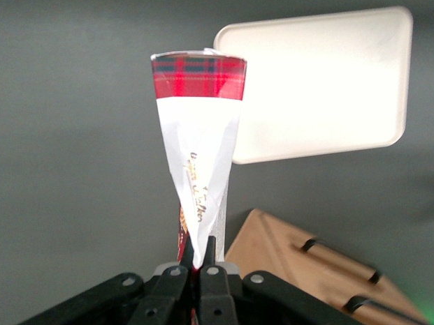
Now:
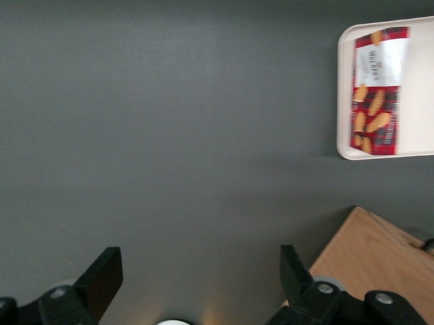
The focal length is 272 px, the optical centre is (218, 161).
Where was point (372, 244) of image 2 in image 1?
[255, 249]
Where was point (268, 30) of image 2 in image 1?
[138, 30]
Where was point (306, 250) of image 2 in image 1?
hidden
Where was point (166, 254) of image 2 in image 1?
[60, 277]
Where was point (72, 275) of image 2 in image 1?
out of view
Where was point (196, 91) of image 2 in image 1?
[68, 98]
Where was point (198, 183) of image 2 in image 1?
[85, 198]
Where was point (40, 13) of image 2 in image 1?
out of view
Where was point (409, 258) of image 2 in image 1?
[276, 264]
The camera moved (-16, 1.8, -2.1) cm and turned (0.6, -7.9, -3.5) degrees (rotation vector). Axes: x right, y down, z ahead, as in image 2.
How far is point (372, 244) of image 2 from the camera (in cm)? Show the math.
Same point in image 1: (255, 249)
Lens distortion: small
With the camera's turn undone = (255, 249) rotated by (-0.6, 7.9, 3.5) degrees = (289, 258)
Disparity in x = 289 - 372 = -83 px
Pixels from centre = 289 - 218 = 71 px
Depth = (focal length * move right - pixels from centre * move ahead) / disparity = (272 * (-16) - 71 * (-2.1)) / (-83) = (-4352 - (-149.1)) / (-83) = -4202.9 / (-83) = 50.6 cm
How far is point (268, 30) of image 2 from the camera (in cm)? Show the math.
Same point in image 1: (138, 30)
Lens distortion: small
With the camera's turn undone = (138, 30) rotated by (-0.6, 7.9, 3.5) degrees = (185, 34)
Disparity in x = 185 - 268 = -83 px
Pixels from centre = 185 - 218 = -33 px
Depth = (focal length * move right - pixels from centre * move ahead) / disparity = (272 * (-16) - (-33) * (-2.1)) / (-83) = (-4352 - 69.3) / (-83) = -4421.3 / (-83) = 53.3 cm
